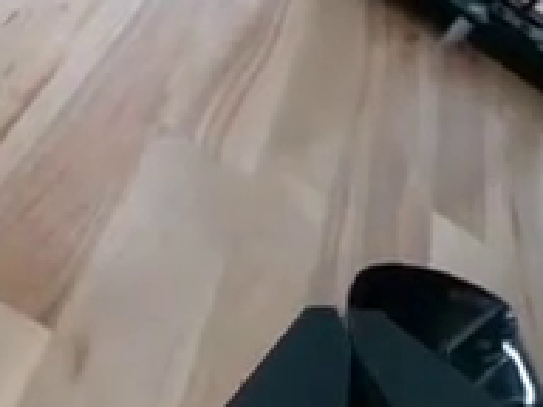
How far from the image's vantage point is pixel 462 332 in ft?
1.174

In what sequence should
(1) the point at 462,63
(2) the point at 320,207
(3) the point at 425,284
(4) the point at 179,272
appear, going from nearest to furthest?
(4) the point at 179,272 < (3) the point at 425,284 < (2) the point at 320,207 < (1) the point at 462,63

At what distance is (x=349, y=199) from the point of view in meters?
0.403

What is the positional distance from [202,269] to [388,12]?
0.959 ft

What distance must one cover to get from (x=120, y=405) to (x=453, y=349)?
0.145 meters

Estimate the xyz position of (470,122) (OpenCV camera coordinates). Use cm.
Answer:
(11.3, -4.6, 52.1)

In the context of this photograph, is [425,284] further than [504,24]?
No

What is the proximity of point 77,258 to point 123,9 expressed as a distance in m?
0.149

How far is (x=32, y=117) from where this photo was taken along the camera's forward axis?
326 millimetres

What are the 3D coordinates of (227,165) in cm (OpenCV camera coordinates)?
(-1.8, -1.5, 37.0)

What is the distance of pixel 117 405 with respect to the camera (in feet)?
0.871

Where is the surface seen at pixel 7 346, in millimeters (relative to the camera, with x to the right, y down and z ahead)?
(-75, 40, 258)

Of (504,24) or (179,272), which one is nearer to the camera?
(179,272)

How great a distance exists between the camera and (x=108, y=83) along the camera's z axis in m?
0.362

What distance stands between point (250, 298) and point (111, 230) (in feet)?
0.180

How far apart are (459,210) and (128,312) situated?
0.212 meters

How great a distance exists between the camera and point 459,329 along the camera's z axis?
0.358 meters

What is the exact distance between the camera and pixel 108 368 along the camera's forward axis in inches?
10.76

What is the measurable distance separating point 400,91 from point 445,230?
0.100 meters

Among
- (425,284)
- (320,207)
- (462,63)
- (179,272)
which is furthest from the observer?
(462,63)

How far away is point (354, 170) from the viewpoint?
0.420 metres

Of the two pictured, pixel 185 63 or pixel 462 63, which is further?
pixel 462 63

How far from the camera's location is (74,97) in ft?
1.135
